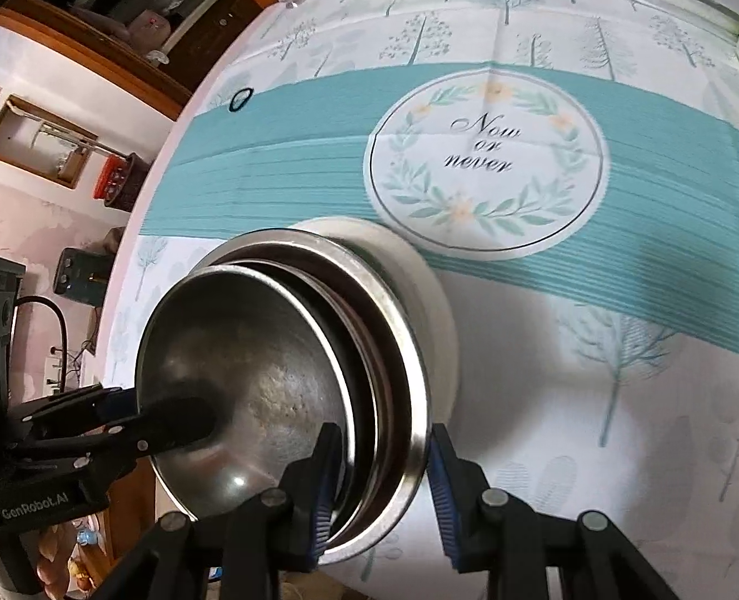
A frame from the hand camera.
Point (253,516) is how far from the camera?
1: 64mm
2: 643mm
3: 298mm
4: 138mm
1: 64mm
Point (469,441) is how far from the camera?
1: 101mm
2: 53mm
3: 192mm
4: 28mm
3: 192mm
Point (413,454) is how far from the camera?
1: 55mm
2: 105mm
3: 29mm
2: 105mm
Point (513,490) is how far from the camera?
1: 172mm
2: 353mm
1: 172mm
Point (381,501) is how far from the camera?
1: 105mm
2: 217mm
1: 105mm
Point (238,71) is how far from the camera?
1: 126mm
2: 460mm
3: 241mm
2: 460mm
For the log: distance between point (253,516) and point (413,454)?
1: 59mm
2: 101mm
1: 59mm
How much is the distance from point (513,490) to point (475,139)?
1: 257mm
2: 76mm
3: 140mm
1: 257mm
